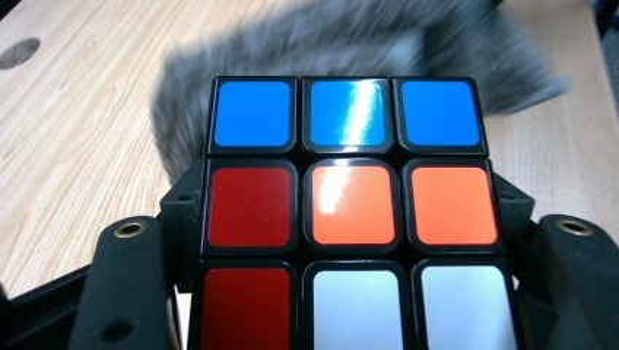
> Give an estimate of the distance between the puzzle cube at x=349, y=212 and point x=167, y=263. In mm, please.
Best guess: 40 mm.
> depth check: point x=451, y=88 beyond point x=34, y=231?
No
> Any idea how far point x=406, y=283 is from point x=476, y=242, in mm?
approx 18 mm
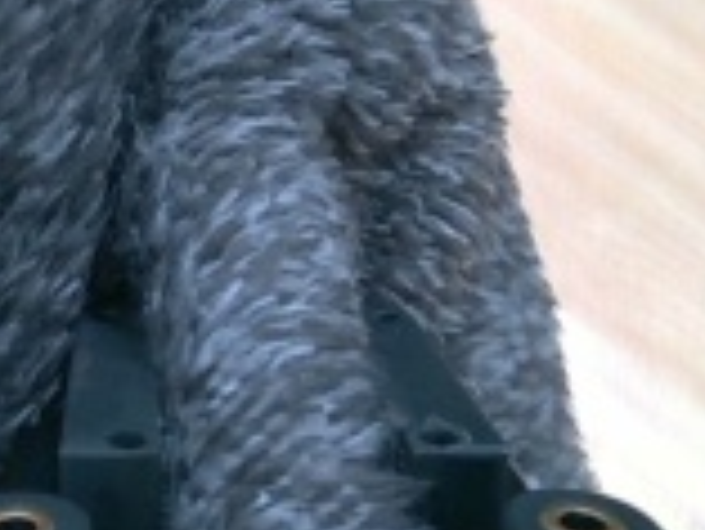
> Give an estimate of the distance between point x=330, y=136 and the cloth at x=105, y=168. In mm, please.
Best guess: 23 mm.
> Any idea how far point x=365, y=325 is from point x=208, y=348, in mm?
approx 20 mm
